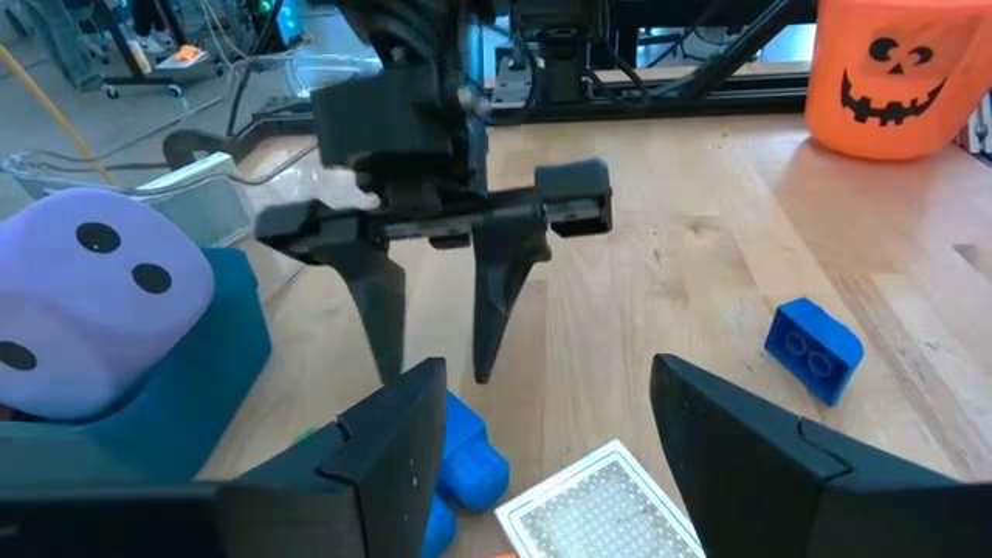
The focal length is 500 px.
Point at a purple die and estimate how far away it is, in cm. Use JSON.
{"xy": [104, 270], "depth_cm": 21.5}
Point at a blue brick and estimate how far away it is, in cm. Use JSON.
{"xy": [814, 343], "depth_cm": 25.4}
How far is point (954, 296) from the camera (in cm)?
30.7
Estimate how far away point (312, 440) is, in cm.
6.8
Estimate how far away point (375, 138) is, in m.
0.201
